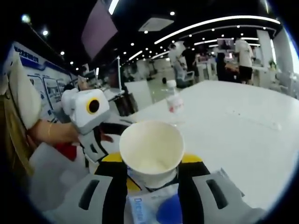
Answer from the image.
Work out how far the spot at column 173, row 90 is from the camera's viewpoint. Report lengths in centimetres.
33.1 cm.

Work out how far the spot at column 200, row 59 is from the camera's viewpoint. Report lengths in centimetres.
279.1 cm.

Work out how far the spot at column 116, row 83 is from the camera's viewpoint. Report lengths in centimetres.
64.6 cm.

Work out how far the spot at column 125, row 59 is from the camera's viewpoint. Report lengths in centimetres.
438.9 cm.

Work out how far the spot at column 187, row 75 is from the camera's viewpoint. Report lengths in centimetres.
264.3 cm.

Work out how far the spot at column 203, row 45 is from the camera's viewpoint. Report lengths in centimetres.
245.9 cm.

